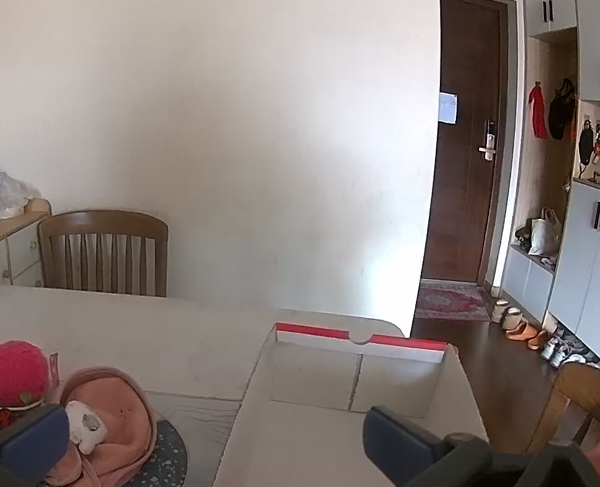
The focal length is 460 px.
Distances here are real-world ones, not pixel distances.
Q: what is distance between the spot at x=534, y=8 and the spot at x=372, y=187
A: Approximately 7.5 feet
Q: what is distance between the spot at x=278, y=354 and the spot at x=173, y=84
A: Approximately 3.7 feet
Q: what is distance between the spot at x=548, y=252 and the spot at x=585, y=330
A: Approximately 2.4 feet
Q: Quick one: depth of the spot at x=372, y=187?
A: Approximately 4.8 feet
Q: closer to camera: the spot at x=278, y=354 or the spot at x=534, y=8?
A: The spot at x=278, y=354
Q: What's the distance to the spot at x=332, y=115 from the camera position?
A: Approximately 4.6 feet
Q: depth of the spot at x=548, y=252 relative to the spot at x=173, y=84, how much more
A: Approximately 4.5 feet
